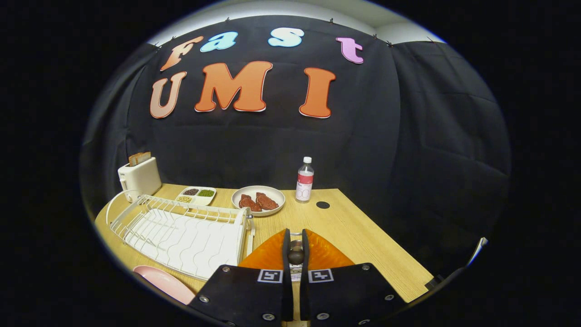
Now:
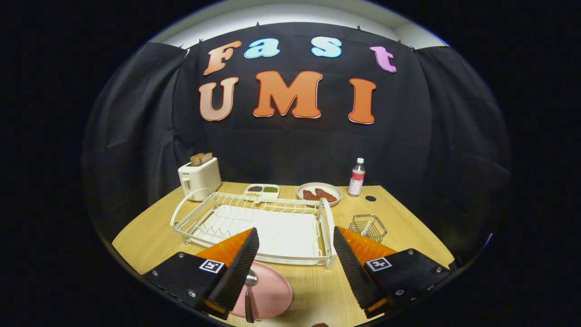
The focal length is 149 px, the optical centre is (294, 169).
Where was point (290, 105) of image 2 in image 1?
[233, 97]
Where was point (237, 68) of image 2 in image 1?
[190, 63]
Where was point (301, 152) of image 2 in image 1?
[242, 150]
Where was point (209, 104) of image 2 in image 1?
[158, 100]
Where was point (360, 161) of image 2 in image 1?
[307, 160]
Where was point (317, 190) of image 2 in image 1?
[258, 194]
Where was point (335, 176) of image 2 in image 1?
[283, 178]
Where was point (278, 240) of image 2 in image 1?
[196, 255]
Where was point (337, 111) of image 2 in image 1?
[287, 104]
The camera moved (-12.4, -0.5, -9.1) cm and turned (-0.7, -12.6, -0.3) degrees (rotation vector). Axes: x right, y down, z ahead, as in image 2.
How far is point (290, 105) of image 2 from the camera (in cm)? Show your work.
Match in image 1: (233, 97)
Lens distortion: too large to triangulate
Depth ≈ 68.8 cm
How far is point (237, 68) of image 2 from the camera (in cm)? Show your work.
Match in image 1: (190, 63)
Lens distortion: too large to triangulate
Depth ≈ 61.8 cm
